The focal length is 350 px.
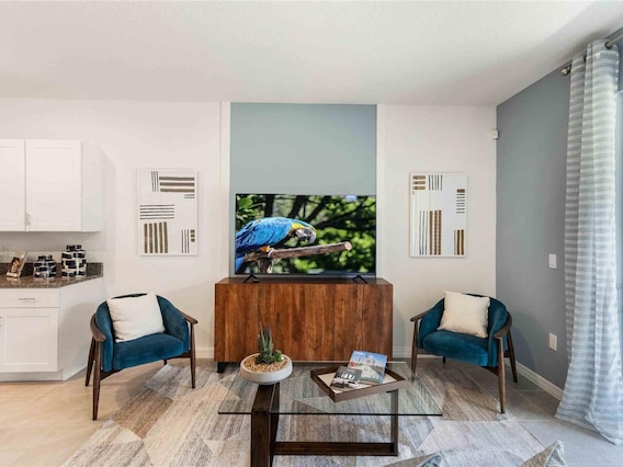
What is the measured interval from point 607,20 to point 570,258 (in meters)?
1.52

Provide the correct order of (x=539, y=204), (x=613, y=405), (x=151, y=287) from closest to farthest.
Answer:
1. (x=613, y=405)
2. (x=539, y=204)
3. (x=151, y=287)

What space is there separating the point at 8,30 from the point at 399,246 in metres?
3.52

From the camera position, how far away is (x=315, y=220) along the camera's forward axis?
3.38 meters

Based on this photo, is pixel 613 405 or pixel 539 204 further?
pixel 539 204

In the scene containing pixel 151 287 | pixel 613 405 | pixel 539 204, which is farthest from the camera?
pixel 151 287

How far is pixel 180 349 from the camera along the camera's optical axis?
2.77 meters

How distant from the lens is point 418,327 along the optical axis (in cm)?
311

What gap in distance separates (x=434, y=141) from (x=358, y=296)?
1.83 metres

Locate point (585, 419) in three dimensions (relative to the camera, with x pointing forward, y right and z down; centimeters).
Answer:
(229, 181, 123)

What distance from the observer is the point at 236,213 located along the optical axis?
346cm

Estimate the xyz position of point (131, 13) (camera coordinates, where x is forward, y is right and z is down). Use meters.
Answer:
(2.08, -1.09, -1.33)

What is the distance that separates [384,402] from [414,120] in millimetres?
2784

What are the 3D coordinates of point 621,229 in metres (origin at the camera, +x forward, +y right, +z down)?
(2.24, 2.00, -0.02)

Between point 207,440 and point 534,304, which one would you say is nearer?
point 207,440

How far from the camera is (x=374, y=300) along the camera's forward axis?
308 centimetres

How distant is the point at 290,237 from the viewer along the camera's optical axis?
3341 millimetres

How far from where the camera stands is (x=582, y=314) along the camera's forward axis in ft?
7.45

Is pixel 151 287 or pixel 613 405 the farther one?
pixel 151 287

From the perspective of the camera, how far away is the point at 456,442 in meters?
2.17

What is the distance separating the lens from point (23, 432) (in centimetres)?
226

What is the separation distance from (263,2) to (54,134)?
274 centimetres

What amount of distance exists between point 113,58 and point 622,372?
4162 millimetres
